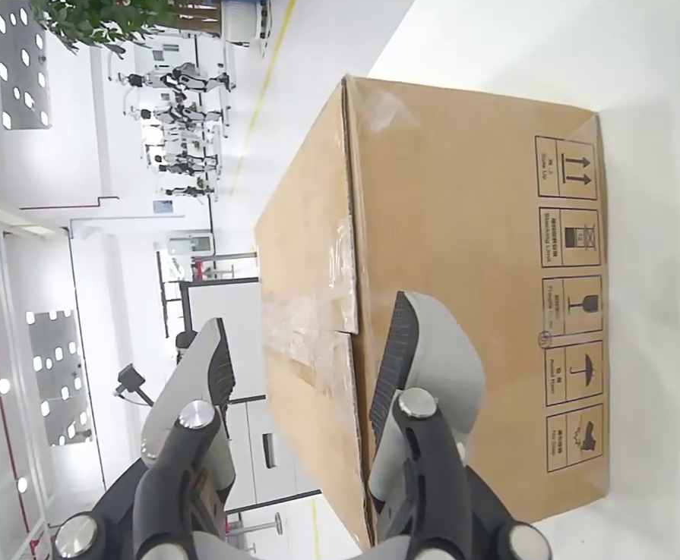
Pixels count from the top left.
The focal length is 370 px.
- Work out whether the box at 433,233 or point 511,71 is the more distant one.
a: point 511,71
b: the box at 433,233
- a
- What's the range from the camera to point 248,447?
a: 22.9 centimeters
b: 48.3 centimeters
c: 101.9 centimeters
d: 10.9 centimeters
- c
- quick check: point 571,416 or point 408,283 closer to cam?
a: point 571,416
b: point 408,283
- b
- What distance separates point 502,194 from the camera?
a: 42.3 centimeters
b: 22.3 centimeters
- b
- In this picture, how far from the camera is point 536,134?
a: 23.1 centimeters
b: 36.1 centimeters
- a
